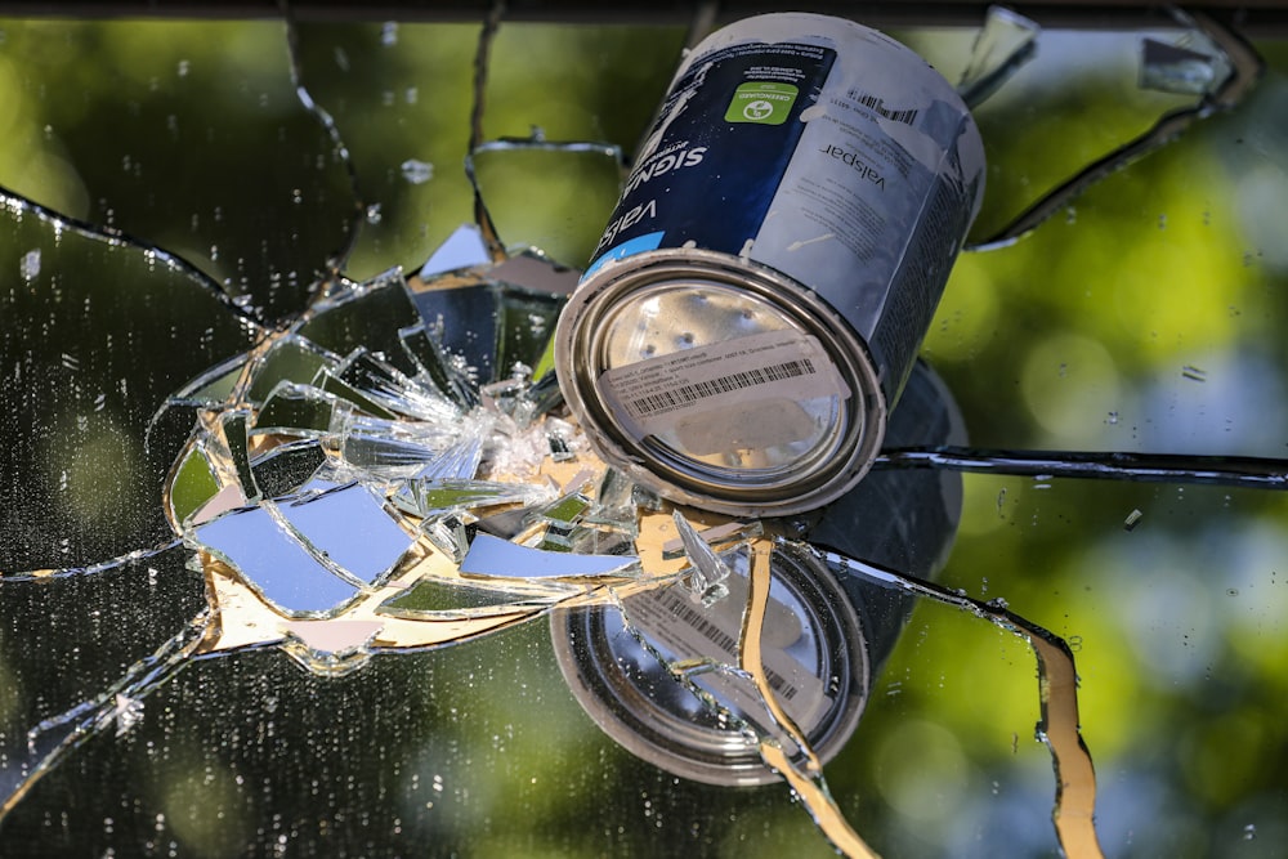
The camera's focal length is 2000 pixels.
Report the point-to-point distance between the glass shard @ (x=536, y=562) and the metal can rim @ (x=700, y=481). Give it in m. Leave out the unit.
0.059
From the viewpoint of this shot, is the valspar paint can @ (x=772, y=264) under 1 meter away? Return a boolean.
true
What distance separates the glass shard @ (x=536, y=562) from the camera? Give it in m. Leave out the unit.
0.633
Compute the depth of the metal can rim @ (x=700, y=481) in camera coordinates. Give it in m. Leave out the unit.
0.643
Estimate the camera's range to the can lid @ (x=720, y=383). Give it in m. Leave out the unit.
0.623
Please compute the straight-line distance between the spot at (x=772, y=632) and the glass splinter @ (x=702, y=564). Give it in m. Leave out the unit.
0.031
